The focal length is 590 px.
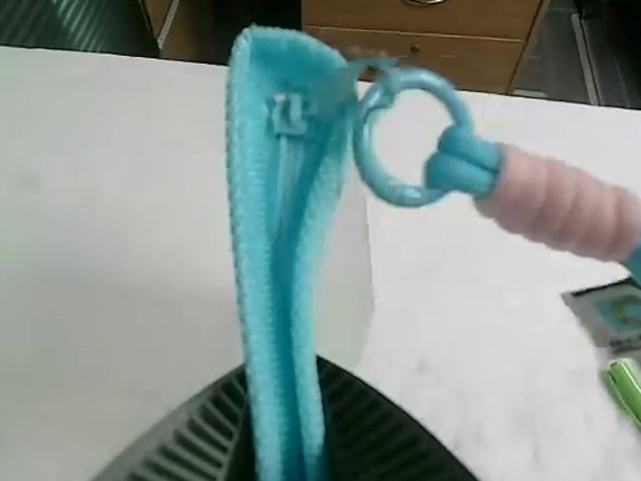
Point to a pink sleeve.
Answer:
(557, 205)

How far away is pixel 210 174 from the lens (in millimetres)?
400

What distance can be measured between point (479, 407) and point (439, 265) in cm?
9.0

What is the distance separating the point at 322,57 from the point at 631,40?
5.655 feet

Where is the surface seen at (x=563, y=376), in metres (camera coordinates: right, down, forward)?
(0.146, 0.082, 0.361)

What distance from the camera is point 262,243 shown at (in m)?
0.116

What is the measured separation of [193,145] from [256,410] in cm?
32.6

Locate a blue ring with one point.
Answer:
(401,141)

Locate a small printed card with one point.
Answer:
[635, 314]

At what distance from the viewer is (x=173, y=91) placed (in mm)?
425

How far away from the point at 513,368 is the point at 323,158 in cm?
27.9

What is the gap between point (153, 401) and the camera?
1.102 feet

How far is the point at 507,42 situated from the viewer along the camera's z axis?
3.933ft

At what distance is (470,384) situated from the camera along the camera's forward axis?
35.4 cm

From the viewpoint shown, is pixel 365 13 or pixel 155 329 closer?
pixel 155 329

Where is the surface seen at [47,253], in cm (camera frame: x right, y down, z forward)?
(-17.2, 0.8, 36.8)

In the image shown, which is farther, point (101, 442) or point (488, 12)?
point (488, 12)

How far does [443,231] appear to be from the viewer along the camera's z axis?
395mm

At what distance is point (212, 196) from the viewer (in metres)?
0.394

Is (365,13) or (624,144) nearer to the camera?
(624,144)
